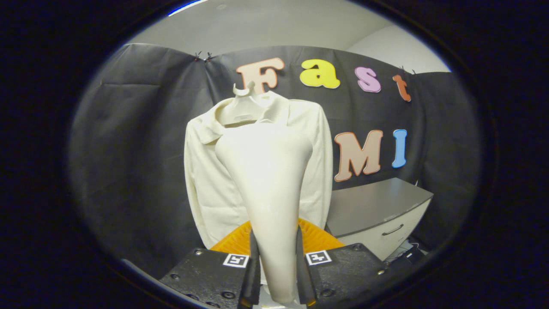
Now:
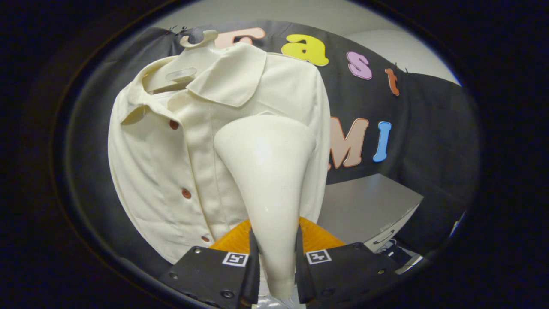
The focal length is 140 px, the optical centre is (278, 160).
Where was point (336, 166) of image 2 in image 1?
[356, 174]
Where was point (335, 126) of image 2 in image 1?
[351, 140]
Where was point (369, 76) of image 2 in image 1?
[378, 89]
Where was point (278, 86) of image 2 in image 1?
[297, 125]
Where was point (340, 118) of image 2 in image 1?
[355, 132]
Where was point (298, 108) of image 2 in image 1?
[308, 136]
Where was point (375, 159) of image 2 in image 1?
[394, 165]
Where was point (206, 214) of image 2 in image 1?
hidden
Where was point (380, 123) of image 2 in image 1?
[394, 132]
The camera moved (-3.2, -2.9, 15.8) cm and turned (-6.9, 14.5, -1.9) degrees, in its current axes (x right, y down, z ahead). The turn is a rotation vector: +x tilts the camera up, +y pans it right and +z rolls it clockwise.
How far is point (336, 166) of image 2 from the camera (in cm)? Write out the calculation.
Match in image 1: (356, 174)
Lens distortion: too large to triangulate
Depth ≈ 69.2 cm
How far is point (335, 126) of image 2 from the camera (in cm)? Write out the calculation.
Match in image 1: (351, 140)
Lens distortion: too large to triangulate
Depth ≈ 60.8 cm
